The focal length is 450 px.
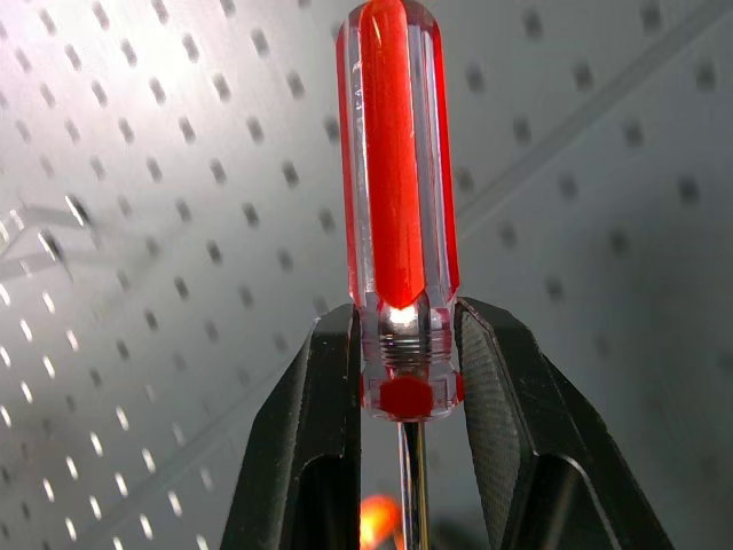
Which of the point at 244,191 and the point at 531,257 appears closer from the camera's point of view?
the point at 531,257

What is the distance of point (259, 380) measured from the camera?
0.21 meters

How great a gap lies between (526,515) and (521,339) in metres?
0.03

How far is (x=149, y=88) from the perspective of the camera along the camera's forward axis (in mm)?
207

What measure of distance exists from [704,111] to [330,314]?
5.82 inches

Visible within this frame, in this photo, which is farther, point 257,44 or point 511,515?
point 257,44

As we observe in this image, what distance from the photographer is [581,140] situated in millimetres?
162

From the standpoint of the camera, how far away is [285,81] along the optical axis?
0.19m

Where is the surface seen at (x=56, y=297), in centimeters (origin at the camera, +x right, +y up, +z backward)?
(-16.5, -1.0, -24.0)

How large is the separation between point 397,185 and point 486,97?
0.10 metres

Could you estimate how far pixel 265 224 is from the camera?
0.20m

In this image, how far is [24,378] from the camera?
25.3 cm

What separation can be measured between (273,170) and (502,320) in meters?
0.14

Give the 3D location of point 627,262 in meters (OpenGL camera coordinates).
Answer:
(0.094, 0.006, -0.159)

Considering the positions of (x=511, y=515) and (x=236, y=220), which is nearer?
(x=511, y=515)

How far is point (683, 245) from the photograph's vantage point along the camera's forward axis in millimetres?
153

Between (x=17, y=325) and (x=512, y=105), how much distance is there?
0.28 m

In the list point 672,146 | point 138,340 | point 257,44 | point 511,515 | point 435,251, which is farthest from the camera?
point 138,340

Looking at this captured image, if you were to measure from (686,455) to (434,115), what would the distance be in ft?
0.50

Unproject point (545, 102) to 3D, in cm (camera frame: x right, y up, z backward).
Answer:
(6.7, 6.5, -16.5)

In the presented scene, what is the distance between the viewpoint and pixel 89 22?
0.683ft

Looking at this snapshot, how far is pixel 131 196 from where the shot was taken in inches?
8.67

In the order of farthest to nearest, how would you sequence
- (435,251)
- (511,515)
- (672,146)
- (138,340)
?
(138,340) > (672,146) > (435,251) > (511,515)
